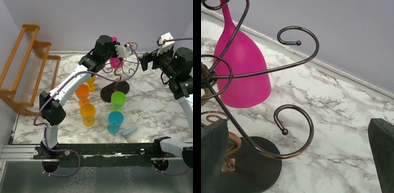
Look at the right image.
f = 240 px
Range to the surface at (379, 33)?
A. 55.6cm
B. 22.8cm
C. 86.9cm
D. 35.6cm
A
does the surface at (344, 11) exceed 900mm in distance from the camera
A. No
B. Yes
A
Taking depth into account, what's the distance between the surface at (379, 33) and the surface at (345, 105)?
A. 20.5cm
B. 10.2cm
A
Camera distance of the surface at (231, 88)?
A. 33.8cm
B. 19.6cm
A
